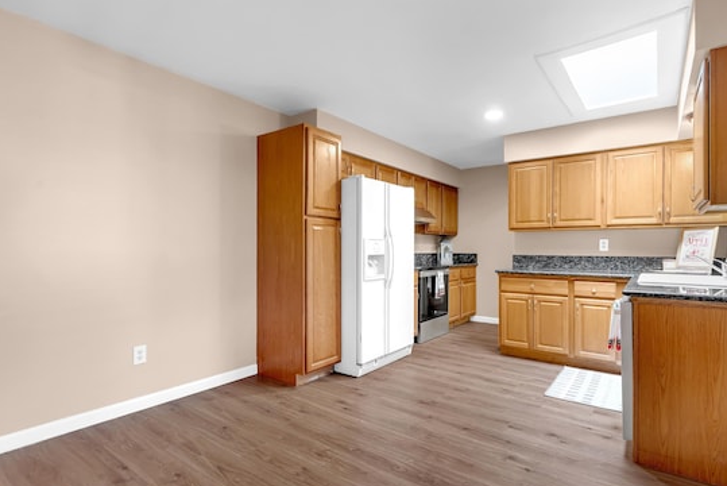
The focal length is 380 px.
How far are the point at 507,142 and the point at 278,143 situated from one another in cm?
274

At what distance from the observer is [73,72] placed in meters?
2.49

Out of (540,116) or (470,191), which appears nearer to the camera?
(540,116)

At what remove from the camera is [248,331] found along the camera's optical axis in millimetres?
3510

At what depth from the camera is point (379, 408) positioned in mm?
2768

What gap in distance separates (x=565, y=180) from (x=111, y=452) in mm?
4680

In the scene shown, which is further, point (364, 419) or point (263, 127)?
point (263, 127)

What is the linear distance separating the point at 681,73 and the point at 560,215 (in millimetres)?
1711

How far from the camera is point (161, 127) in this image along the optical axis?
115 inches

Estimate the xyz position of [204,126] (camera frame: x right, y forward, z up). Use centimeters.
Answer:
(-133, 320, 97)

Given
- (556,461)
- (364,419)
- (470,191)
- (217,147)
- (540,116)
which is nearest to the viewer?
(556,461)

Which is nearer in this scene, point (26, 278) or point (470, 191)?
point (26, 278)

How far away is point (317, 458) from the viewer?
209 cm

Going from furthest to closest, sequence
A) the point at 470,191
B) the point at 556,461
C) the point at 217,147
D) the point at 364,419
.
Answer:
the point at 470,191
the point at 217,147
the point at 364,419
the point at 556,461

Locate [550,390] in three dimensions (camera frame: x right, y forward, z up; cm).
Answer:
(154, 311, -122)

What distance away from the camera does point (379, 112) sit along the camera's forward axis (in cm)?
383

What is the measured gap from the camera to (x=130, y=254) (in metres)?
2.72

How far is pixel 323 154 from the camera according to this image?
3468 mm

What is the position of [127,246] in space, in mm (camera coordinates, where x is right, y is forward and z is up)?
(-1681, 2708, -27)

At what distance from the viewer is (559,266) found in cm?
466

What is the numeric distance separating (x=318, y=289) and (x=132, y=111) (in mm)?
1963

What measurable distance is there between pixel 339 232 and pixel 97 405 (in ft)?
7.40

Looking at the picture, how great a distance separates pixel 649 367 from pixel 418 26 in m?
2.35
